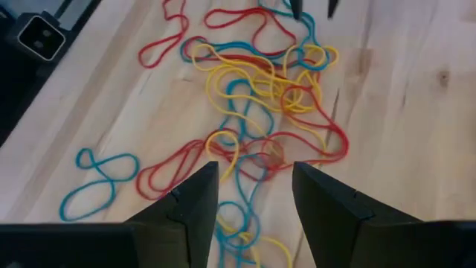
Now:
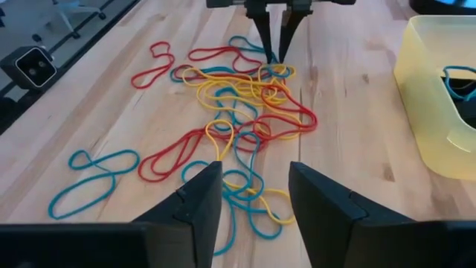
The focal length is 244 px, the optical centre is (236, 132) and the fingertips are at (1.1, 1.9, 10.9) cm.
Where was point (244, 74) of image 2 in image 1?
[266, 59]
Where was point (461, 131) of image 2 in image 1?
out of view
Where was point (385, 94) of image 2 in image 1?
[467, 109]
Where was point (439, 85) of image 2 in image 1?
out of view
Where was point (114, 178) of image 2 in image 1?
[113, 186]
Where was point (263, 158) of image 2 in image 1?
[268, 192]
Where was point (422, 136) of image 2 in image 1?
out of view
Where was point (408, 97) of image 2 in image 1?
out of view
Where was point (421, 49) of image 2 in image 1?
out of view
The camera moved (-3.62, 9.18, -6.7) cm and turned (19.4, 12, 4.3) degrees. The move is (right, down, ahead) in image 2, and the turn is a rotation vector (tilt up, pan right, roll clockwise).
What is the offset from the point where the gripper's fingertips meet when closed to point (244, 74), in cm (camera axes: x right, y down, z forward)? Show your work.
Match in image 1: (266, 59)
Lens distortion: small
With the camera's turn undone = (266, 59) rotated by (-19.4, -12, -4.3) degrees = (212, 144)
Disparity in y = 144 - 74 = 70 px
Pixels from centre = 144 - 132 = 12 px
Depth = (focal length * move down - pixels from centre * move ahead) / disparity = (244 * 9.18 - 12 * (-6.7)) / 70 = (2239.92 - (-80.4)) / 70 = 2320.32 / 70 = 33.1 cm
Right of the camera = (x - centre x) * depth / focal length = (244 - 236) * 33.1 / 244 = 1.1 cm
Down from the camera = (y - centre y) * depth / focal length = (74 - 132) * 33.1 / 244 = -7.9 cm
From the fingertips = (right, down, depth) - fingertips = (1.1, -7.9, 33.1) - (1.1, 1.9, 10.9) = (0.0, -9.8, 22.2) cm
Would the fingertips close on that exact spot? no
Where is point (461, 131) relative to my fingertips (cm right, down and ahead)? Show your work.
Match in image 1: out of view, so can't triangulate
Estimated depth ≈ 18.0 cm
Right of the camera ≈ 16.8 cm
Down from the camera ≈ -0.1 cm
From the fingertips = (right, down, depth) - fingertips = (16.8, -0.1, 18.0) - (1.1, 1.9, 10.9) = (15.7, -2.0, 7.1) cm
Would the fingertips close on that exact spot? no
